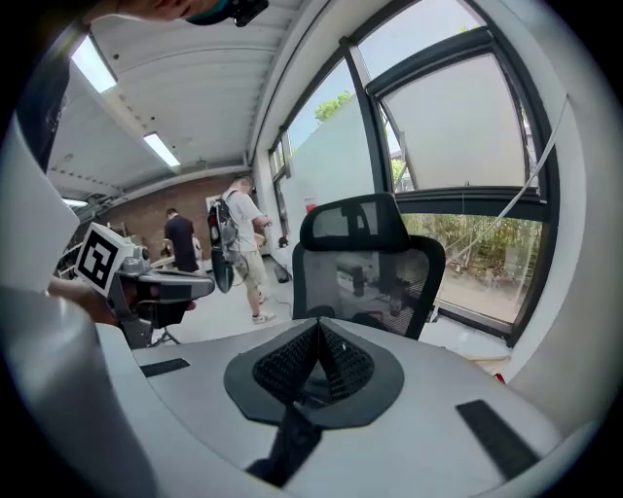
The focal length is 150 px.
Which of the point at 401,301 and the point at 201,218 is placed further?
the point at 201,218

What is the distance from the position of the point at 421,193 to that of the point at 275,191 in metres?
3.009

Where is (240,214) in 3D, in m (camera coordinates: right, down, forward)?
(-0.713, -0.314, 1.264)

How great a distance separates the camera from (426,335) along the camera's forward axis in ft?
2.063

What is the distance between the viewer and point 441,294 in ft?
2.652

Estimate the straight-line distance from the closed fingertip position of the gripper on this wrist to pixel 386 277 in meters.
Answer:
0.355

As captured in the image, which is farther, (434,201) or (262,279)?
(262,279)

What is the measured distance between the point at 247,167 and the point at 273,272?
9.384ft

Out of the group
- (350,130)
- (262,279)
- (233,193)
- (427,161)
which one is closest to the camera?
(427,161)

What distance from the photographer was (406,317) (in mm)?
342

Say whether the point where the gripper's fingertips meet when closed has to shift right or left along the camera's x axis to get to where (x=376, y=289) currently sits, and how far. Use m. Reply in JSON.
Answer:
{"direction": "right", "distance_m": 0.180}

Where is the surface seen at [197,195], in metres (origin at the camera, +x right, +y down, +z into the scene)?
(-3.110, -1.375, 3.059)

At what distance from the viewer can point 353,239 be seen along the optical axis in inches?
17.57

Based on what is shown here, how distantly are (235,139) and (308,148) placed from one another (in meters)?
2.147

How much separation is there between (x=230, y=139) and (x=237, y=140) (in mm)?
167

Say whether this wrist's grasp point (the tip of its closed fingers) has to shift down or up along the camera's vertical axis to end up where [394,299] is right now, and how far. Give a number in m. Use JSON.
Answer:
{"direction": "down", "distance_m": 0.090}

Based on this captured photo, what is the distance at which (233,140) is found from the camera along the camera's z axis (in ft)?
8.200

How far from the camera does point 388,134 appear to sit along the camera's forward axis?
2.624 ft

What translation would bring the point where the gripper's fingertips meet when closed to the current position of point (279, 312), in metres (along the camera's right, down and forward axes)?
(-0.472, 0.778, 1.656)

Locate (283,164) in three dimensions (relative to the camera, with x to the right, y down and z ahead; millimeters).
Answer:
(-580, -1443, 2312)

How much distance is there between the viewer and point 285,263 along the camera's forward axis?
2.811m

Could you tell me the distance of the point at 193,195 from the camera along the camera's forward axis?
3010 mm

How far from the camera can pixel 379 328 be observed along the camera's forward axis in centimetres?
37.8

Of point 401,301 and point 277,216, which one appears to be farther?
point 277,216

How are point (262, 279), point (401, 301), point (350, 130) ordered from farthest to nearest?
point (262, 279)
point (350, 130)
point (401, 301)

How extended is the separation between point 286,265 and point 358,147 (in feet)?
7.406

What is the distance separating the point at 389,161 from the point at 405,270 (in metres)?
0.800
